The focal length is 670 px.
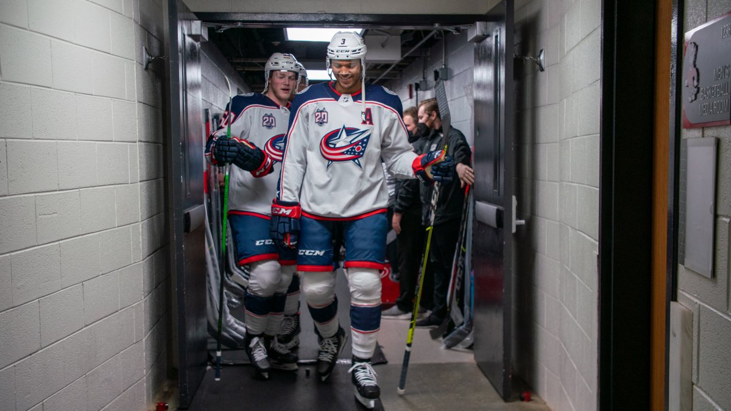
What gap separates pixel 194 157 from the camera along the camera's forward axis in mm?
3293

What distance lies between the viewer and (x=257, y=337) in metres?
3.54

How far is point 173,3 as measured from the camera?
9.34 ft

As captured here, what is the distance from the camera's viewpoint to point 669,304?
1566 millimetres

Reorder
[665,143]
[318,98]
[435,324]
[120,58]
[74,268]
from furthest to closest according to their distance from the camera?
[435,324] > [318,98] > [120,58] > [74,268] > [665,143]

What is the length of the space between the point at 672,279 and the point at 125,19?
2276mm

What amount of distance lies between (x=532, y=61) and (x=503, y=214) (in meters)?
0.74

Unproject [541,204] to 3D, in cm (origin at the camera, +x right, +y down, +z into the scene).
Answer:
(80, -1, 302)

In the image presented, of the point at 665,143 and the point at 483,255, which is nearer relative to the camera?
the point at 665,143

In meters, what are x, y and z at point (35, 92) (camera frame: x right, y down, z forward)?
(-1.00, -0.34, 2.02)

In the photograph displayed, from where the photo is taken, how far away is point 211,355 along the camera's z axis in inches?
149

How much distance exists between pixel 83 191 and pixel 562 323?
6.28 ft

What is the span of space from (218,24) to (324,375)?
1.86 metres

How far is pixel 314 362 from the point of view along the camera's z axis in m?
3.71

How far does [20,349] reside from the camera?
6.27 feet

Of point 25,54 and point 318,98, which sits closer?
point 25,54

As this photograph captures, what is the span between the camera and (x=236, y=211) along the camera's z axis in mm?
3572

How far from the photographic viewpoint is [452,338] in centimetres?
399

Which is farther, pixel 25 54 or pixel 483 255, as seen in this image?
pixel 483 255

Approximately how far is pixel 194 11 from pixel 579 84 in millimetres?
1999

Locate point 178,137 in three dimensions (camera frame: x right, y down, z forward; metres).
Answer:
(-0.81, -0.29, 2.87)

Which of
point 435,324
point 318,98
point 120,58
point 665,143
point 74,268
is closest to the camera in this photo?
point 665,143

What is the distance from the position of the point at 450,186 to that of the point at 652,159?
2307 mm
